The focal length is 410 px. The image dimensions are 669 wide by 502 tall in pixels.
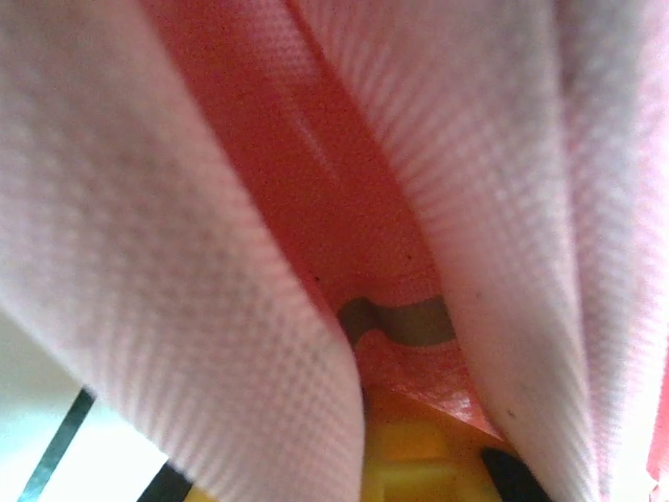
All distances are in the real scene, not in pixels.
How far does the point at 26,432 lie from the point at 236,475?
0.06 metres

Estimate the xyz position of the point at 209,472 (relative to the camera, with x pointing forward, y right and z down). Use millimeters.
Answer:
(53, -16, 28)

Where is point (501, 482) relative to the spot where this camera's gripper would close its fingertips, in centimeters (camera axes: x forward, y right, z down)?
(-3.8, 2.2, -0.3)

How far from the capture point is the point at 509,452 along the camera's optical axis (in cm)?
6.2

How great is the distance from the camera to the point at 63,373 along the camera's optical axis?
0.278 feet

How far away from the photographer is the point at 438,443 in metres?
0.07

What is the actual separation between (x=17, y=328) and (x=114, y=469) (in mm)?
41

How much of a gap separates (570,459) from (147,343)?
0.06 meters

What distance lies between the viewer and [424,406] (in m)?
0.08

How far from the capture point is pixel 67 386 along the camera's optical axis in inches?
3.38

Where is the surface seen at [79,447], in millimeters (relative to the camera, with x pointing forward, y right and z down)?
(90, -55, 42)

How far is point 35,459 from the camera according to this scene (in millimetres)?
84

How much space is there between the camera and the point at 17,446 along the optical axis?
8.2cm

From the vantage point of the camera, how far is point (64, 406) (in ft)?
0.28

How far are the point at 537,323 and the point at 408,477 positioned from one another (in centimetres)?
2.8

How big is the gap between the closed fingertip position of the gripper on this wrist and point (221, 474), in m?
0.04

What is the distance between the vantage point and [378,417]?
0.240ft

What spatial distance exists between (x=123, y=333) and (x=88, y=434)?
2.40 inches

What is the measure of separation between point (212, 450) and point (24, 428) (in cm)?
5.6

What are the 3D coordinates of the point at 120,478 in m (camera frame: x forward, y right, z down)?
(0.097, -0.050, 0.053)
